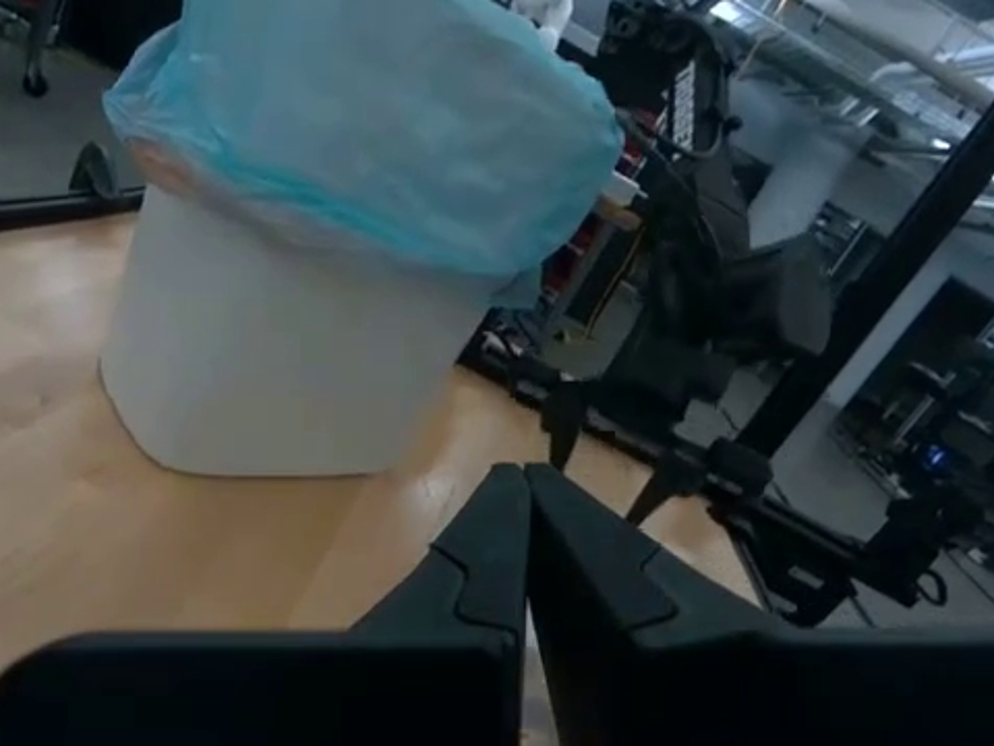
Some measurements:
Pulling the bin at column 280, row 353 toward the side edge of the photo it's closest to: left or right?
left
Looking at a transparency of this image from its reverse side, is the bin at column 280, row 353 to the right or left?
right
